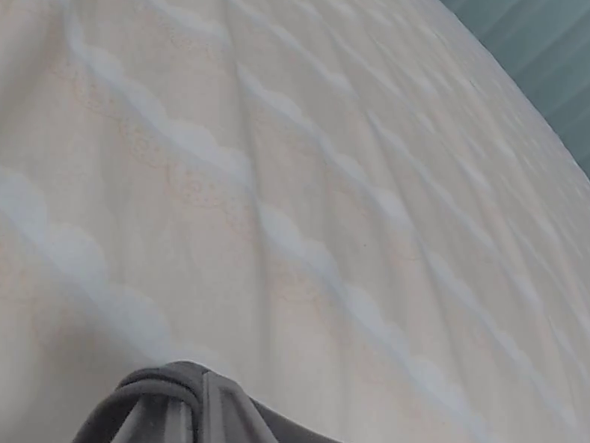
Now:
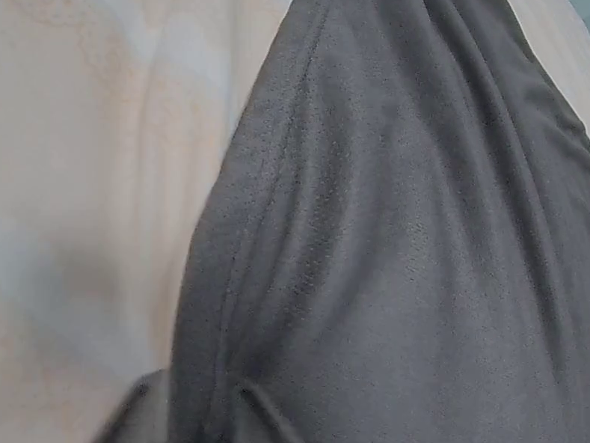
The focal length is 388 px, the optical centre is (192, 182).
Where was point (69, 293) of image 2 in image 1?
moved
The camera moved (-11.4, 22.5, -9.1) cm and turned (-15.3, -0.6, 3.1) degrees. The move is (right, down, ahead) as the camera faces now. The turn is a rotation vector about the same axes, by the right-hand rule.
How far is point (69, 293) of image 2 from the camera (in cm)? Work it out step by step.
Same point in image 1: it moved, so can't triangulate
Depth by eye ≈ 8.3 cm
